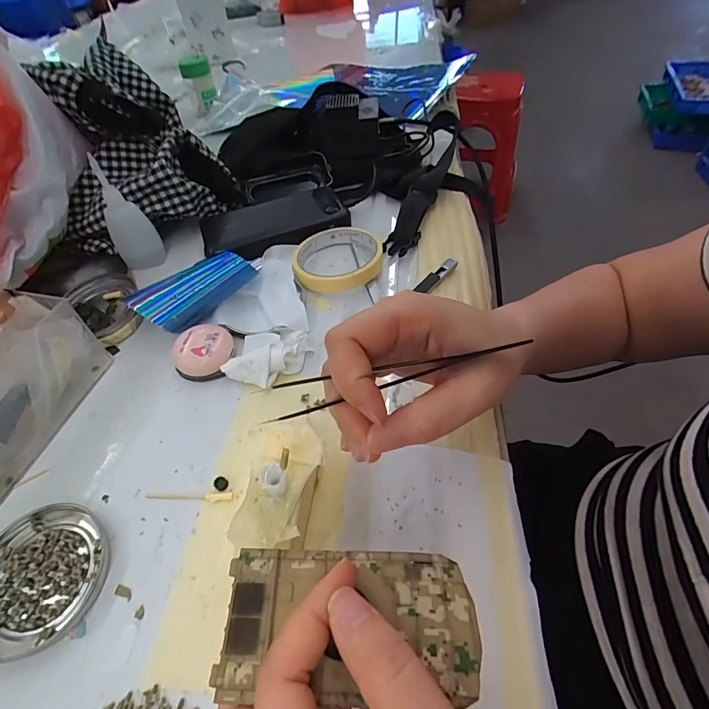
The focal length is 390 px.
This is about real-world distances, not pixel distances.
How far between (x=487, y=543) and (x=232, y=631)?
151mm

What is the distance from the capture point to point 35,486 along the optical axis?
10.12 inches

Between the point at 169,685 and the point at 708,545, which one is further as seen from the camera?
the point at 708,545

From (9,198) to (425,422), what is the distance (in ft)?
1.34

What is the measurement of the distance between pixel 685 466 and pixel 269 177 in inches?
18.94

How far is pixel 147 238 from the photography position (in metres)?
0.40

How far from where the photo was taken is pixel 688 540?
8.80 inches

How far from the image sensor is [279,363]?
30.0 cm

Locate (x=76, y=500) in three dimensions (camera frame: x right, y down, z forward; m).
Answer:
(-0.186, 0.098, 0.250)

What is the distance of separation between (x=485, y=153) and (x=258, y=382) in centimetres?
212.0

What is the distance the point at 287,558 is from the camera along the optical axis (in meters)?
0.16

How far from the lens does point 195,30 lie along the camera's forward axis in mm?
848

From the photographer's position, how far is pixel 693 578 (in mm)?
218

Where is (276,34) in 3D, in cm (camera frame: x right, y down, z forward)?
(-24.6, -99.5, 121.1)

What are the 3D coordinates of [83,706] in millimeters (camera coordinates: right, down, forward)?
(-136, 177, 186)

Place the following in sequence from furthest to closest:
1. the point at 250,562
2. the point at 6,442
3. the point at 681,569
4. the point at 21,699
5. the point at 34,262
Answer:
1. the point at 34,262
2. the point at 6,442
3. the point at 681,569
4. the point at 21,699
5. the point at 250,562

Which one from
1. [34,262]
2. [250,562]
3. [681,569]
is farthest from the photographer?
[34,262]

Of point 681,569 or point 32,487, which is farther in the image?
point 32,487

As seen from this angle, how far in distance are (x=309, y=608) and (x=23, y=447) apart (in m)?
0.26

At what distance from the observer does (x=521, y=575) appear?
0.727 ft

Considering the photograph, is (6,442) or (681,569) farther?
(6,442)

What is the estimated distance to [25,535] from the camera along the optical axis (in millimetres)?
237

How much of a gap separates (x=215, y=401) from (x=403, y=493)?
0.16 m
